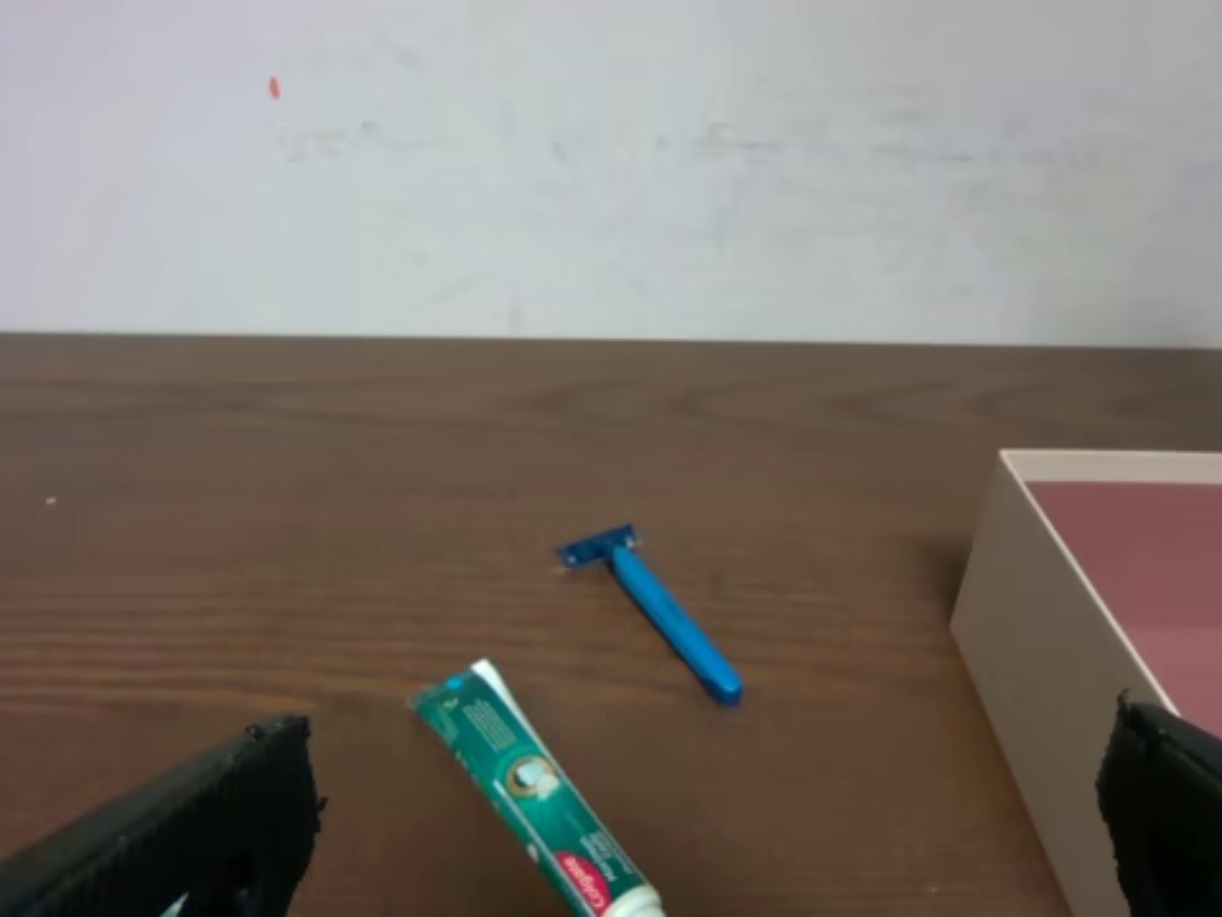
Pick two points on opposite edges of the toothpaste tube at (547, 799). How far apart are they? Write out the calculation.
Physical span ≈ 2.2 cm
Edge pixels: (511, 827), (570, 782)
Span in pixels = √((570 - 511)² + (827 - 782)²) = 74 px
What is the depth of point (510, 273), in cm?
58.6
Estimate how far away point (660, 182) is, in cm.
55.9
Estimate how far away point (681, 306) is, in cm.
61.0
